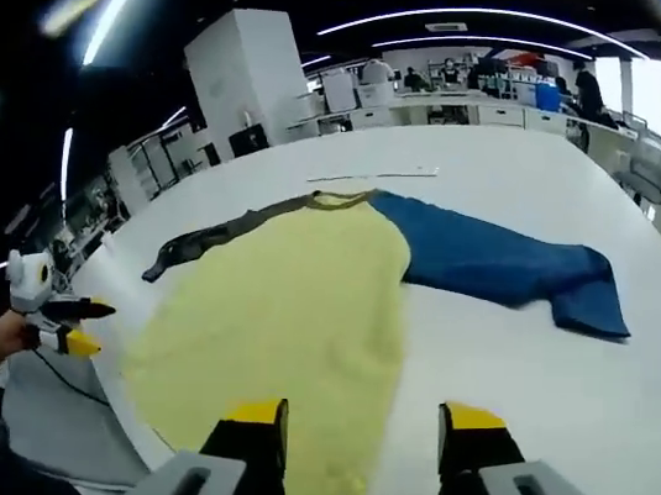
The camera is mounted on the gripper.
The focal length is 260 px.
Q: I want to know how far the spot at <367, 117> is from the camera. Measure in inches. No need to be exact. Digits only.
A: 87
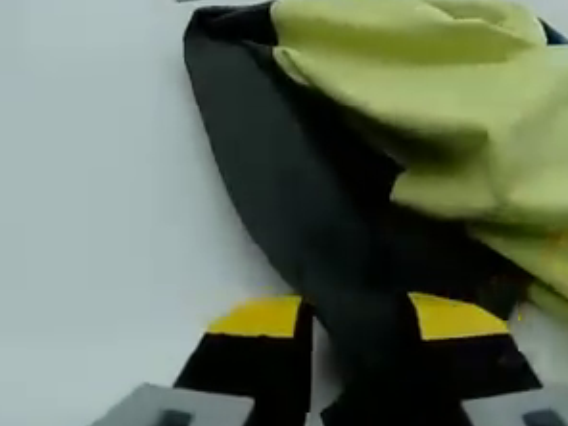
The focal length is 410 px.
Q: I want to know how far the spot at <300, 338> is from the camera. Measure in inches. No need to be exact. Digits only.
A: 4
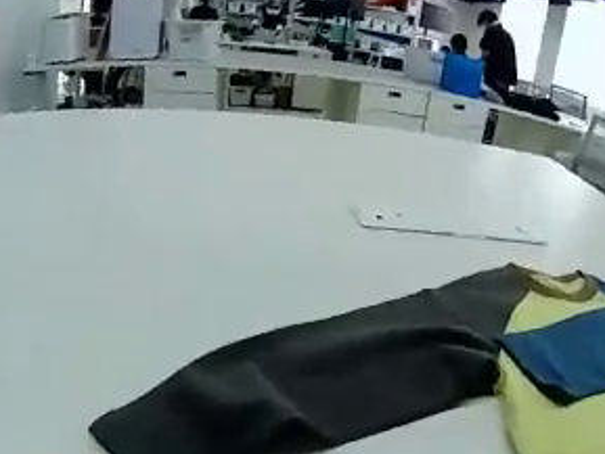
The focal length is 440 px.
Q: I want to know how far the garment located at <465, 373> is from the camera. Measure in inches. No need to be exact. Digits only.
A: 12
